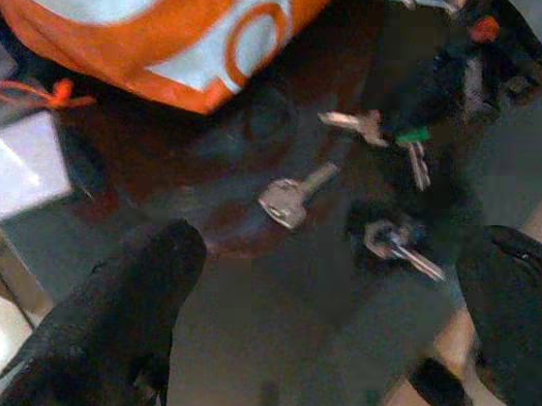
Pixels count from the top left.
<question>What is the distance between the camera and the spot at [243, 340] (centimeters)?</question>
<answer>21.9 cm</answer>
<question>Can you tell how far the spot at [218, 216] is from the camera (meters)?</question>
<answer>0.255 m</answer>
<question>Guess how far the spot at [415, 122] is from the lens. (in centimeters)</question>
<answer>23.6 cm</answer>
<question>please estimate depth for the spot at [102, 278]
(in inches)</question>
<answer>2.7 in</answer>
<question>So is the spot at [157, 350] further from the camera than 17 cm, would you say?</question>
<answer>No</answer>
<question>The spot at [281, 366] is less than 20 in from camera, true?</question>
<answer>Yes</answer>
